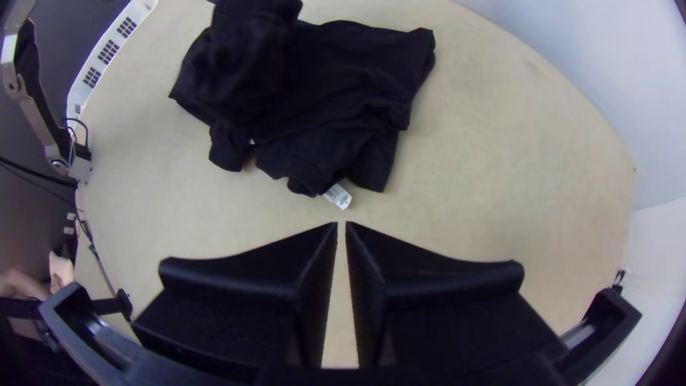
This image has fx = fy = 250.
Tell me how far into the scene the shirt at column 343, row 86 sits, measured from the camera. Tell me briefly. It's 23.6 cm away.
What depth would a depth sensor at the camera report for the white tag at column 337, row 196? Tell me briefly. It's about 24.6 cm away.
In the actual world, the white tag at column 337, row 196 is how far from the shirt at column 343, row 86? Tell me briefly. About 11.0 cm, straight-line.
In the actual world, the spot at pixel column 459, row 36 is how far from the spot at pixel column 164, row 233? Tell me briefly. My estimate is 49.0 cm.
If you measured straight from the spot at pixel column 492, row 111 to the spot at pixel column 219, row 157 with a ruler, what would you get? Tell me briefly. Estimated: 32.5 cm.
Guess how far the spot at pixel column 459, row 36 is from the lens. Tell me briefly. I'd say 27.9 cm.
